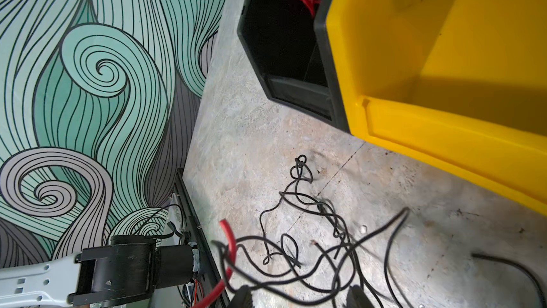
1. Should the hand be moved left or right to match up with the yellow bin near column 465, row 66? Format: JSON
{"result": "right"}
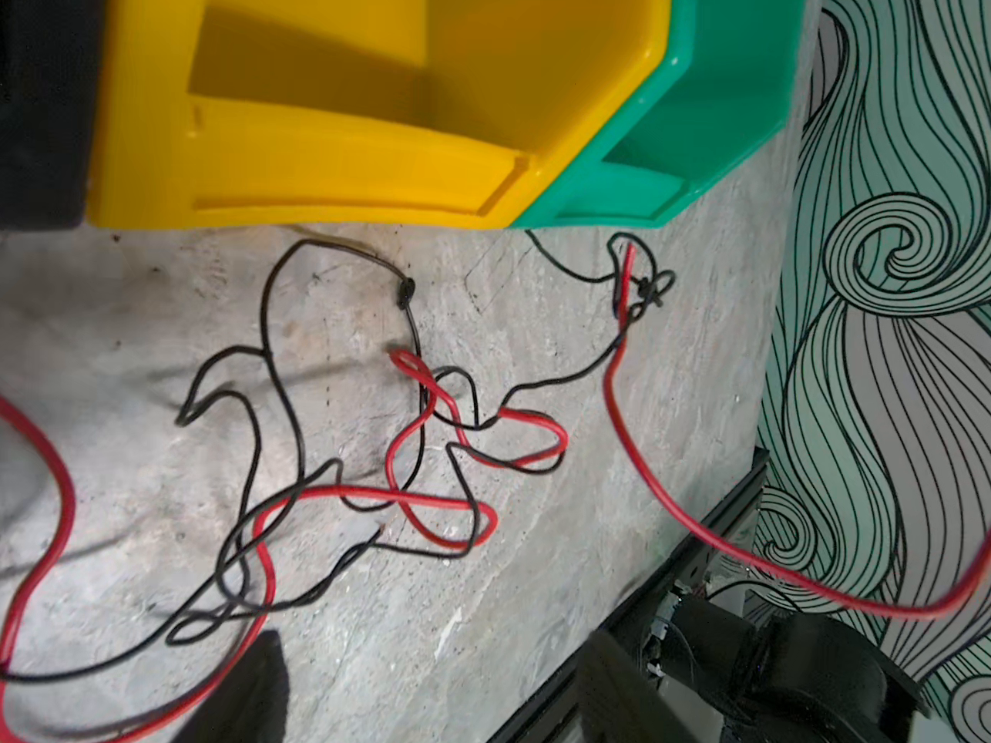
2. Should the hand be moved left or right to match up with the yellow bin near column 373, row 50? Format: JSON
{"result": "left"}
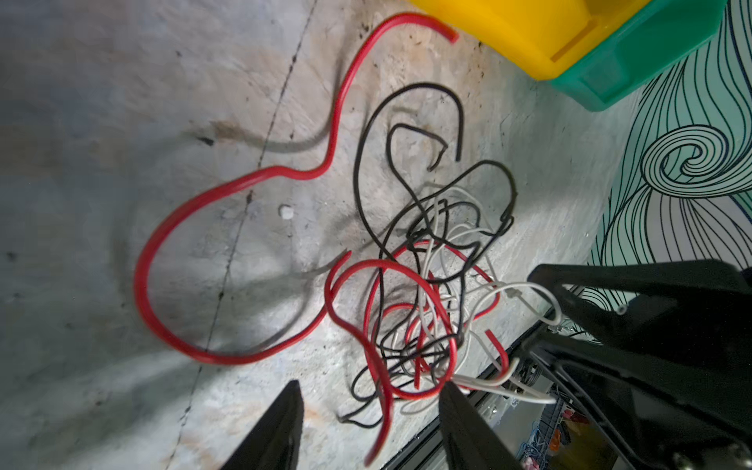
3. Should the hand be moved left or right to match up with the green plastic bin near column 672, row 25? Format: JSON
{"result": "right"}
